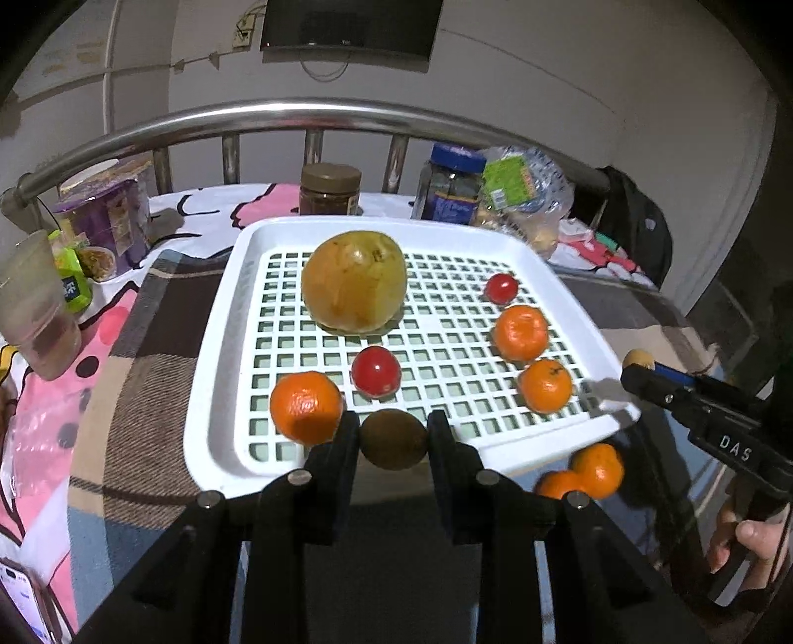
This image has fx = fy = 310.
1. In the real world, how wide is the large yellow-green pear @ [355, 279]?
~6.6 cm.
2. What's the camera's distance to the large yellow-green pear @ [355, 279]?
~17.0 cm.
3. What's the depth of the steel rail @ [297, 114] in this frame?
~35.6 cm.
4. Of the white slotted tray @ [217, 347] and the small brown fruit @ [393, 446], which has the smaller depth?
The small brown fruit.
